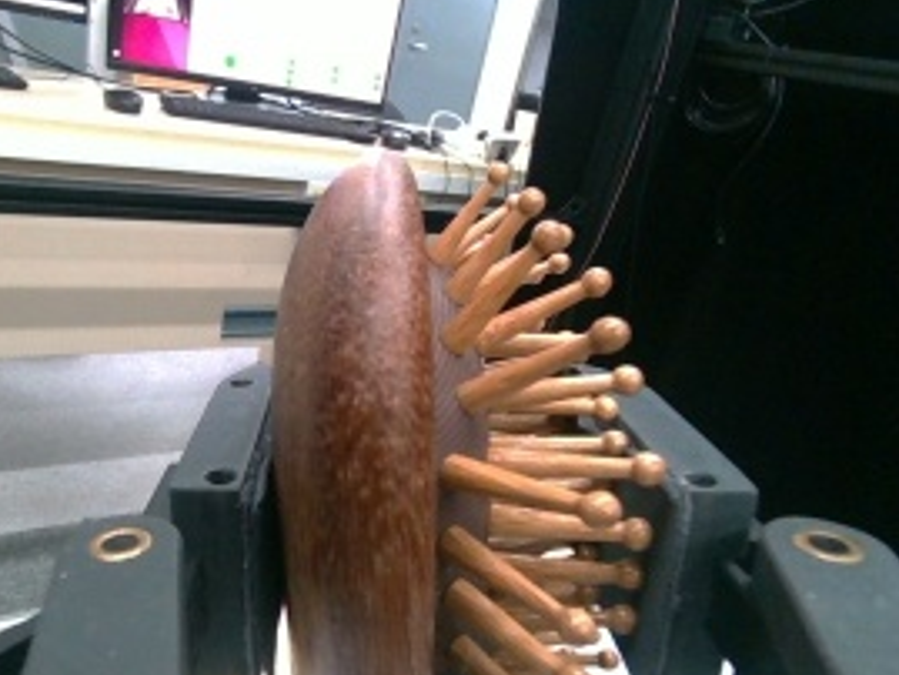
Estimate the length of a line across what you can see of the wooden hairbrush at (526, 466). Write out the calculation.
True span ≈ 4.5 cm
Endpoints: (275, 466), (663, 466)
Span in the image = 663 − 275 = 388 px
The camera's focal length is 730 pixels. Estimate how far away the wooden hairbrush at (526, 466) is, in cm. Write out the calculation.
Depth = focal length × true span / span in the image = 730 × 4.5 / 388 = 8.5 cm
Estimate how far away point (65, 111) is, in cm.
117.1
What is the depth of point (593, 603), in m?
0.088
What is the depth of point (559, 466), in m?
0.092
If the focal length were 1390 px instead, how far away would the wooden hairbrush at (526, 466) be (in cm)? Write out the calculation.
Depth = focal length × true span / span in the image = 1390 × 4.5 / 388 = 16.1 cm
